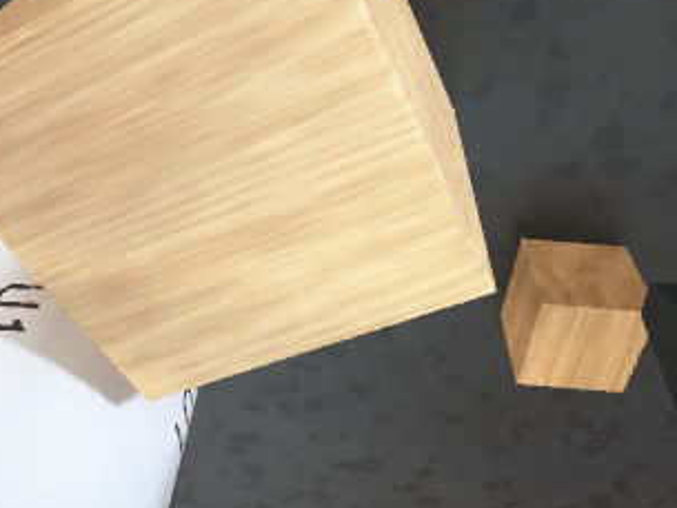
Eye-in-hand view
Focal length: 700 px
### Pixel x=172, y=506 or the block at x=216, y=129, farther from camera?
pixel x=172, y=506

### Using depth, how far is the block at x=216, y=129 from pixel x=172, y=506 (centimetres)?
19.8 centimetres

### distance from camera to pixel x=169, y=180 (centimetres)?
9.4 centimetres

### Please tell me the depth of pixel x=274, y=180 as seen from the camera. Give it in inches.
3.7 inches

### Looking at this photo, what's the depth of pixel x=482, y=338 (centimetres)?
19.6 centimetres

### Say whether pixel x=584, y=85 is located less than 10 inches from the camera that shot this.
yes

